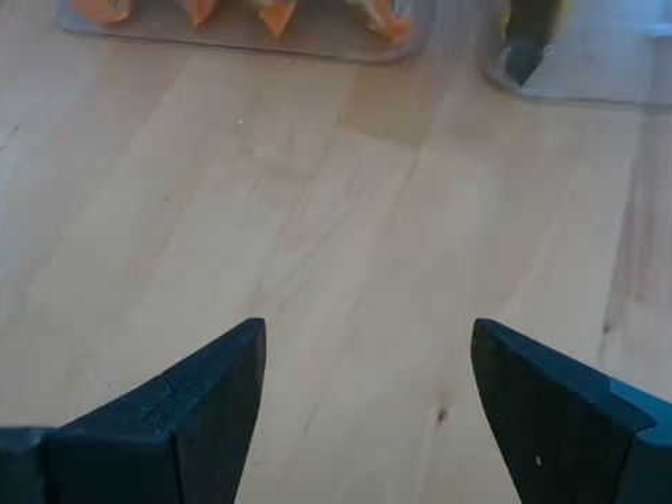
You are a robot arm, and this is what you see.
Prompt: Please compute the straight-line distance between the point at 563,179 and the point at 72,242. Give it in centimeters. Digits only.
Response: 23.2

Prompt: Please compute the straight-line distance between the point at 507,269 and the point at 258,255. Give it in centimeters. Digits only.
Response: 10.9

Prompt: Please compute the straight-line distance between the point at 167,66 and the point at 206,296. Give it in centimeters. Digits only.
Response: 14.3

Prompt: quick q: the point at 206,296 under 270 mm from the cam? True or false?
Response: True.

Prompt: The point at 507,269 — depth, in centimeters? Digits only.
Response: 19.6

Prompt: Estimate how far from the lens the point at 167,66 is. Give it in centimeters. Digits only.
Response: 25.4

